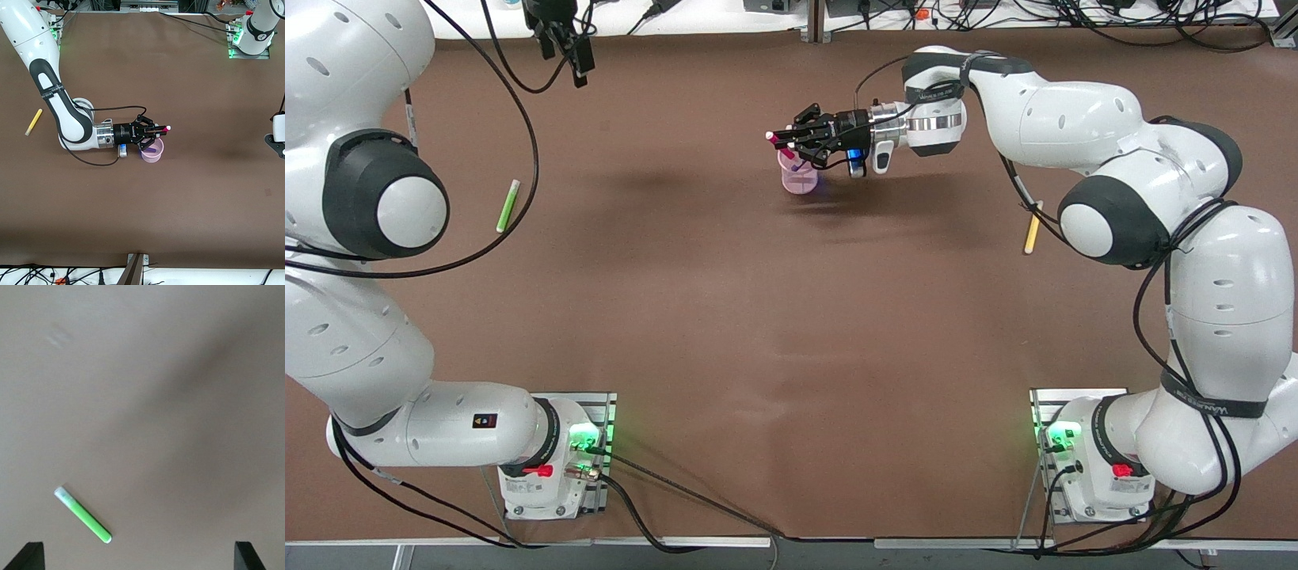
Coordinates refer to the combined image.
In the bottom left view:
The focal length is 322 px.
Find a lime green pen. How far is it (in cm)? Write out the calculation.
Position in the image: (84, 515)
Edges: (56, 489), (110, 540)
Apparent size = √((110 - 56)² + (540 - 489)²) = 74 px
Actual size ≈ 13.2 cm
Depth = focal length · actual size / apparent size = 322 · 13.2 / 74 = 57.4 cm
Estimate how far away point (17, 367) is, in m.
0.440
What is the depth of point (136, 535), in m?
0.560
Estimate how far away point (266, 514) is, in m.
0.534
